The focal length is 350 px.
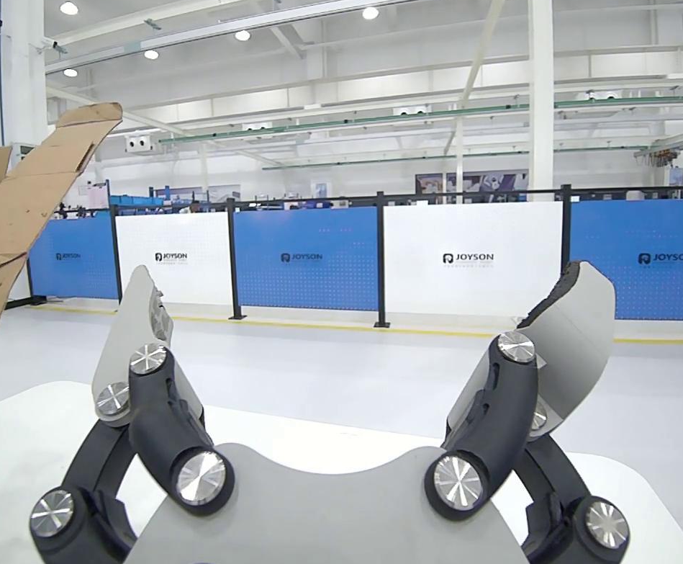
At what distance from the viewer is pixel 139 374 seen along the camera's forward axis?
8.3 centimetres

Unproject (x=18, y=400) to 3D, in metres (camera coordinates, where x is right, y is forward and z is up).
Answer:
(-0.578, 0.627, -0.214)

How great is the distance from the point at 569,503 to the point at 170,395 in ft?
0.29

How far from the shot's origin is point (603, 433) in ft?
5.27

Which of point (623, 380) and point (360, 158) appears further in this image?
point (360, 158)

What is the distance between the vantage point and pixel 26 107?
274.5 centimetres

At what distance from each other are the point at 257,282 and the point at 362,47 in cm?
392.9

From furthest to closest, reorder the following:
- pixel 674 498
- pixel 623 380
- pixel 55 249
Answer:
pixel 55 249 > pixel 623 380 > pixel 674 498

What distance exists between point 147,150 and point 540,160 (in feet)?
17.29

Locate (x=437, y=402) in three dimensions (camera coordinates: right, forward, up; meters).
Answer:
(0.532, 2.001, -0.679)

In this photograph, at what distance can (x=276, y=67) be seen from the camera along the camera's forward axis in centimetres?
486.7

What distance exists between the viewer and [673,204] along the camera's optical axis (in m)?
2.40

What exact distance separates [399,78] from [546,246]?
354.3cm

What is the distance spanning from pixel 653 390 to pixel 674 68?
184.41 inches

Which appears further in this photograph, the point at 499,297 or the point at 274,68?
the point at 274,68

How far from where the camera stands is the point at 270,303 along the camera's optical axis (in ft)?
11.08

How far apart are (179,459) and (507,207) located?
10.081 feet

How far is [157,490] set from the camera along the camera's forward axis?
0.44m

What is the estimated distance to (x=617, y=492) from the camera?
0.38 metres

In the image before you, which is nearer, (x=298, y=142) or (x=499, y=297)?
(x=499, y=297)

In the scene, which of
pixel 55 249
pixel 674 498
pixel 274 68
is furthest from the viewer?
pixel 274 68

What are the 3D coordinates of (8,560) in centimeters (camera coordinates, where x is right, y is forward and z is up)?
(-32.7, 33.5, -27.5)

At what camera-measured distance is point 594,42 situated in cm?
393.5
